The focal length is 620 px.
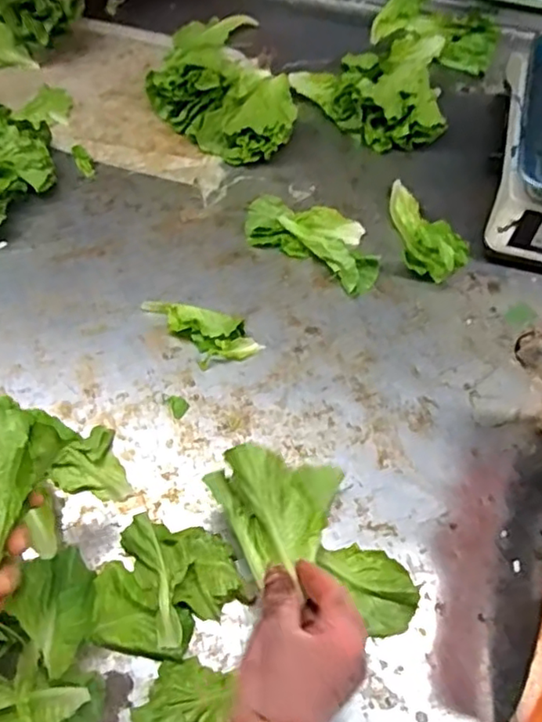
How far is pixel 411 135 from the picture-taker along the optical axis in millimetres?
770

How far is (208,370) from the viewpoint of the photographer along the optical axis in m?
0.614

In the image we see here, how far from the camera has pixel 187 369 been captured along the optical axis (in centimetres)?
61.5

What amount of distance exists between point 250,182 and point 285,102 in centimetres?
9.9

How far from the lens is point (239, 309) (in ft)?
2.147

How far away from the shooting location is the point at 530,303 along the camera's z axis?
687mm

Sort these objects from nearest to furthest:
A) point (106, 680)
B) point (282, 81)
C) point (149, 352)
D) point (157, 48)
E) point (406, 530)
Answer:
point (106, 680)
point (406, 530)
point (149, 352)
point (282, 81)
point (157, 48)

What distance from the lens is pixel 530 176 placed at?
0.634 meters

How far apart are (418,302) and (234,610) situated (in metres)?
0.367

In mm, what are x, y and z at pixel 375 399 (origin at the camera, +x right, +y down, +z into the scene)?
(100, 39, 615)

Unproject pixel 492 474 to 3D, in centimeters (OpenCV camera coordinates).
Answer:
(20.0, 10.5, 58.5)

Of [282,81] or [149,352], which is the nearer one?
[149,352]

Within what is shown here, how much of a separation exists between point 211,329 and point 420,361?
0.696 feet

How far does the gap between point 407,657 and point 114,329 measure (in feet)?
1.332

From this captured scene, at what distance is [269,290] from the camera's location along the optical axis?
0.673 metres

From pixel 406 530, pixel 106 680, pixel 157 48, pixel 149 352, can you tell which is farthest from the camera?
pixel 157 48

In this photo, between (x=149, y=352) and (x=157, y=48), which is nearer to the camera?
(x=149, y=352)

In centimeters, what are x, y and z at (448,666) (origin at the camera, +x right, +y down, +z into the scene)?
(14.0, 24.4, 49.6)

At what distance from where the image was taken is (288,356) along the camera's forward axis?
632 mm

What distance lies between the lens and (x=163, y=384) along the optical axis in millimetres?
603

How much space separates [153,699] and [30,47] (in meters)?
0.785

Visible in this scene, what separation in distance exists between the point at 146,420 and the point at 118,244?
222mm

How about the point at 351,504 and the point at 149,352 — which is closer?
the point at 351,504
